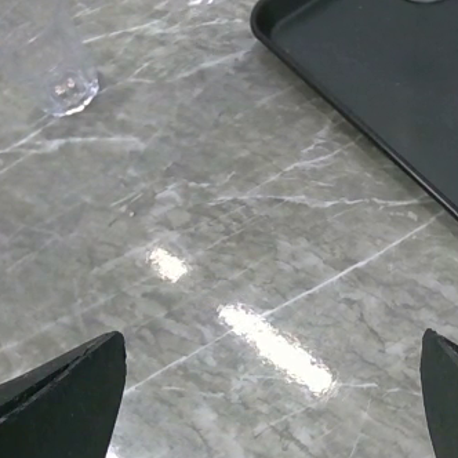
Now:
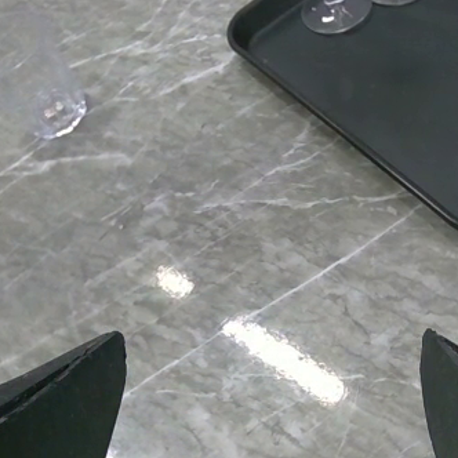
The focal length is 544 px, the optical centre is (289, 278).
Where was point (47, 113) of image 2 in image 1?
[58, 90]
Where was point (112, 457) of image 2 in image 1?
[114, 453]
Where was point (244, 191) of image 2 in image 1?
[261, 185]
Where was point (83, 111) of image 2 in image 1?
[95, 89]
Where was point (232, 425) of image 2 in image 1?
[239, 427]
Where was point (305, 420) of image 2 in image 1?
[315, 426]
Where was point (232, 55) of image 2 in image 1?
[253, 42]
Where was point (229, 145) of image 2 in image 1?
[247, 136]
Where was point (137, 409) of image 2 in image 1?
[141, 404]
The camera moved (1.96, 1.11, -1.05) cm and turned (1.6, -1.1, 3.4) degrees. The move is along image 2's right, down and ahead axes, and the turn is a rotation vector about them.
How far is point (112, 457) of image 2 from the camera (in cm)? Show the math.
Same point in image 1: (114, 453)
Lens distortion: small
Corrected for the turn = (114, 453) rotated by (-1.6, 1.1, -3.4) degrees = (135, 479)
Disparity in x = 135 - 112 = 23 px
Pixels from centre = 135 - 289 = -154 px
Depth = (focal length * move right - pixels from centre * move ahead) / disparity = (544 * 1.96 - (-154) * (-1.05)) / 23 = (1066.24 - 161.7) / 23 = 904.54 / 23 = 39.3 cm
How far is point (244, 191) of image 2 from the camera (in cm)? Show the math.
Same point in image 1: (261, 185)
Lens distortion: small
Corrected for the turn = (261, 185) rotated by (-1.6, 1.1, -3.4) degrees = (267, 202)
Disparity in x = 267 - 244 = 23 px
Pixels from centre = 267 - 289 = -22 px
Depth = (focal length * move right - pixels from centre * move ahead) / disparity = (544 * 1.96 - (-22) * (-1.05)) / 23 = (1066.24 - 23.1) / 23 = 1043.14 / 23 = 45.4 cm
